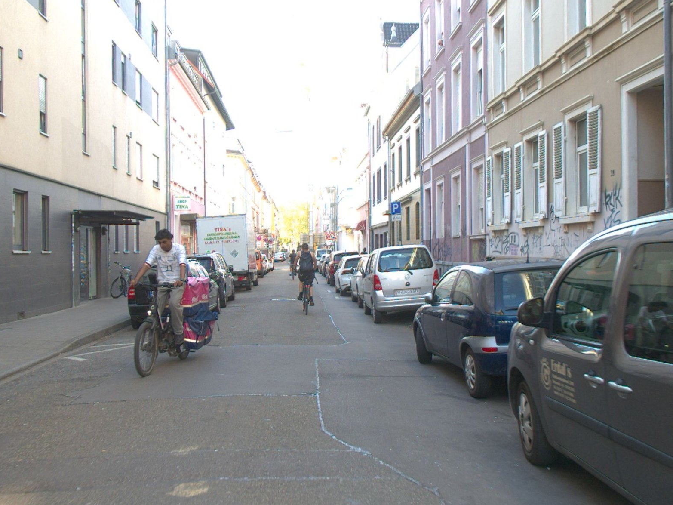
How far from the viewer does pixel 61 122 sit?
18786mm

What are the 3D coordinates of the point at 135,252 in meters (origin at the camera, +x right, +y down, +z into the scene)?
(-7.88, 0.00, 27.03)

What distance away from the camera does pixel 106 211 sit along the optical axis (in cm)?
2305

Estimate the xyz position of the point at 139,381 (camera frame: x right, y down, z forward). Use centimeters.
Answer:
(-247, 154, 865)

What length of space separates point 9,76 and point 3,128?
120cm

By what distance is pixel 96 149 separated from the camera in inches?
870

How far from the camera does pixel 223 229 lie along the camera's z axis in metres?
29.9

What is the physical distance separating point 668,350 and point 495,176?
16.5 m

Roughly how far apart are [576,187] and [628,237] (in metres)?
10.7

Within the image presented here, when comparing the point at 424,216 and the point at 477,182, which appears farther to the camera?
the point at 424,216

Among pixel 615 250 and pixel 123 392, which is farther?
pixel 123 392

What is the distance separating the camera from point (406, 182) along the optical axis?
114 ft

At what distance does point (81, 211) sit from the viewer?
1957 centimetres

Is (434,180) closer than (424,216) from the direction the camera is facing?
Yes

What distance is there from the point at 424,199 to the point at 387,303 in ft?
49.7

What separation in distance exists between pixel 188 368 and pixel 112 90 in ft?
55.8

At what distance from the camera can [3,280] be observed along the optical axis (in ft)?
48.7

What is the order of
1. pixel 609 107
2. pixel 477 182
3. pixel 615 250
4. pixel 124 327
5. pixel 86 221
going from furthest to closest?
pixel 477 182, pixel 86 221, pixel 124 327, pixel 609 107, pixel 615 250

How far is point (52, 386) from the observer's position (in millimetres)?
8733

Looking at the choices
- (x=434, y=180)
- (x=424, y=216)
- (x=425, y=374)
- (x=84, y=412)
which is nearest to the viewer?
(x=84, y=412)

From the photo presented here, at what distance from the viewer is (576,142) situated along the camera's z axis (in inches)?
554

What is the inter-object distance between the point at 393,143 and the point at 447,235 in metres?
14.8

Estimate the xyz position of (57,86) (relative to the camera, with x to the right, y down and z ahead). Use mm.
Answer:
(-7461, -4233, 18400)
